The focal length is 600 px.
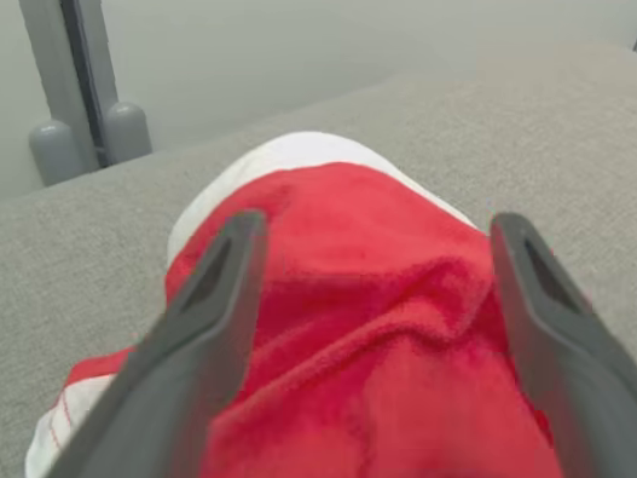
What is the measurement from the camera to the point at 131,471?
67 millimetres

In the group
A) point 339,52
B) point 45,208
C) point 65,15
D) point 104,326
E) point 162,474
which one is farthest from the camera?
point 339,52

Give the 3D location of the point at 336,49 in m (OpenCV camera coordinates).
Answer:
(0.022, -0.230, 0.709)

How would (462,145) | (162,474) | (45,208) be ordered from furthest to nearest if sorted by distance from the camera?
(462,145)
(45,208)
(162,474)

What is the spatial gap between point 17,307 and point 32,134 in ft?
1.197

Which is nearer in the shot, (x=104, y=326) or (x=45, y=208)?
(x=104, y=326)

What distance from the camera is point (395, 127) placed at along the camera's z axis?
371 mm

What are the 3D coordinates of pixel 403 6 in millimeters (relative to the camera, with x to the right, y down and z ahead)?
(105, -290, 718)

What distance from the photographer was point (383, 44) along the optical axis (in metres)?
0.743

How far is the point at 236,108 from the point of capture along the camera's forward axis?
0.690m

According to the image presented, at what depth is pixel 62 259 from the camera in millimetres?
288

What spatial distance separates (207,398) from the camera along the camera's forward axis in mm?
81

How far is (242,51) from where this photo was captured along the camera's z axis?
647 mm

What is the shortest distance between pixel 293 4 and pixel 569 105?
0.356 meters

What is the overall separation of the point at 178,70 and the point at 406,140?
34.9 cm

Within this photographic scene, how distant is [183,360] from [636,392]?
55 millimetres

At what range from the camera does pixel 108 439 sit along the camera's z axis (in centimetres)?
7.0

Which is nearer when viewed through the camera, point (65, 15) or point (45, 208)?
point (45, 208)

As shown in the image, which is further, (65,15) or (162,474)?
(65,15)

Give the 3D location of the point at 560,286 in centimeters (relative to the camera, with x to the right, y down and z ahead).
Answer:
(3.5, 0.7, 8.4)

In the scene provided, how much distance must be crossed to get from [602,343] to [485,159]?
0.939 ft

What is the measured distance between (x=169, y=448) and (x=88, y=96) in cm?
58.9

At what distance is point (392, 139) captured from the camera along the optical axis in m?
0.359
